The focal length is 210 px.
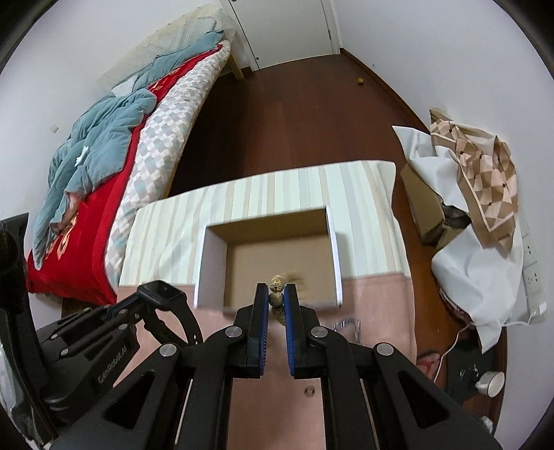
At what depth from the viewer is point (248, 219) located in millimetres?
298

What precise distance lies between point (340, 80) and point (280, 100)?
0.521 metres

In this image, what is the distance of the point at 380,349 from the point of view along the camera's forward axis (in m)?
0.063

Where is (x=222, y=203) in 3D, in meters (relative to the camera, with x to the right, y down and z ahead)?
(-0.102, -0.063, 0.402)

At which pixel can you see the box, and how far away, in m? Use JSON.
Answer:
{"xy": [277, 256], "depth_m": 0.324}

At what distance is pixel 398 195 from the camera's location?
768mm

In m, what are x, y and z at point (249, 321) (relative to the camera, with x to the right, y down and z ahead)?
(-0.011, 0.039, 0.090)

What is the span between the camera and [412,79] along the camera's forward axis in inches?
27.48

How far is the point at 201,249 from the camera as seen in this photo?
28.7cm

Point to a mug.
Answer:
[492, 383]

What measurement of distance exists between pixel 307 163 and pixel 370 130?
420 mm

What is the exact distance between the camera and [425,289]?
59.1cm

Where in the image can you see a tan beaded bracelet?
[277,294]

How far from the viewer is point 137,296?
14.8cm

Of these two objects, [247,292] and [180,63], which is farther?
[180,63]

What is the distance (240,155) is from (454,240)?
108.4 centimetres

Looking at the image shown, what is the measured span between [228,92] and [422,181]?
5.772ft

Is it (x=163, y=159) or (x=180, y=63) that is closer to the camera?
(x=163, y=159)

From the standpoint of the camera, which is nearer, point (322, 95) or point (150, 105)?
point (150, 105)

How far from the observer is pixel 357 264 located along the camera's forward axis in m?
0.286

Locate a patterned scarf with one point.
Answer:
(485, 173)
